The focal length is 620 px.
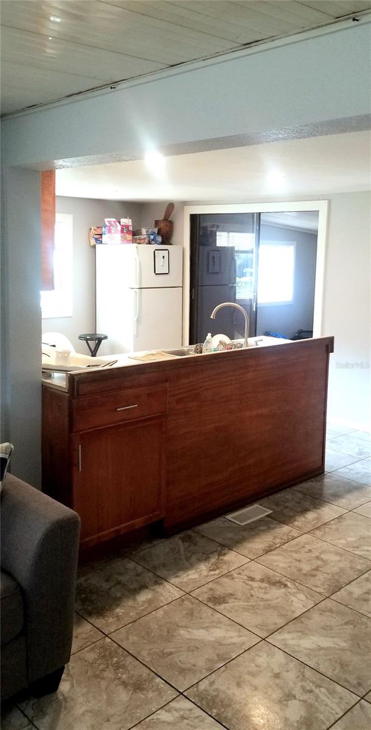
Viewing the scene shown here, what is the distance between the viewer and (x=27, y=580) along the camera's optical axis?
2.00 meters

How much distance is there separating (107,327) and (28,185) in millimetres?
3754

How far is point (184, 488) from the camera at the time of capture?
3.39 m

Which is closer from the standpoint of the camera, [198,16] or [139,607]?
[198,16]

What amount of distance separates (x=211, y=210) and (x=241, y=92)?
15.2 feet

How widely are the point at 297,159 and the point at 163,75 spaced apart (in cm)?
180

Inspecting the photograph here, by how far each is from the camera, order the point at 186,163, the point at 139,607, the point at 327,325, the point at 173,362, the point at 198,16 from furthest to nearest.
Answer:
the point at 327,325
the point at 186,163
the point at 173,362
the point at 139,607
the point at 198,16

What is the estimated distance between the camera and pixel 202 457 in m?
3.46

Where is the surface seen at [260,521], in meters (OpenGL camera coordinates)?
(0.44, -0.92, -3.61)

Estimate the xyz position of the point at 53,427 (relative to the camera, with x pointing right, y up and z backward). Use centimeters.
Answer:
(-62, -29, -290)

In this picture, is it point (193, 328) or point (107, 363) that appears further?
point (193, 328)

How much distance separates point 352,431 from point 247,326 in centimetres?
206

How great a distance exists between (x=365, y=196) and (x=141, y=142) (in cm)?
359

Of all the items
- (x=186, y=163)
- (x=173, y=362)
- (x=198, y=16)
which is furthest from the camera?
(x=186, y=163)

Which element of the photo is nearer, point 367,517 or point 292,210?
point 367,517

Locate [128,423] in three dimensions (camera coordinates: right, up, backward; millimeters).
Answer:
(-280, -289, -3029)

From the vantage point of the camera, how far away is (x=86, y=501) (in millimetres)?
2916

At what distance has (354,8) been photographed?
1543 millimetres

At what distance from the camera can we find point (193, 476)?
343 cm

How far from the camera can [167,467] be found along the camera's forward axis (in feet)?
10.7

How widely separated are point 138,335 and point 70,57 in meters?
4.48

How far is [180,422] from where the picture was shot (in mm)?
3297

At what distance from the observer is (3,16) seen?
1.63 m
